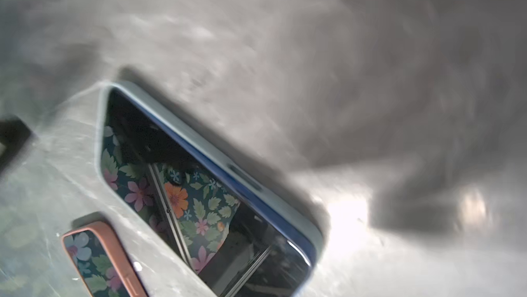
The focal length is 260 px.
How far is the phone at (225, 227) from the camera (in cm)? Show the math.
Actual span ≈ 14.5 cm
Opposite edges: (101, 121), (298, 289)
Apparent span = √((298 - 101)² + (289 - 121)²) = 259 px
Distance = focal length · actual span / apparent span = 260 · 14.5 / 259 = 14.6 cm
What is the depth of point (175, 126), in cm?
13.9
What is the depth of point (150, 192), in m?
0.160
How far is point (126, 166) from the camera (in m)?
0.162
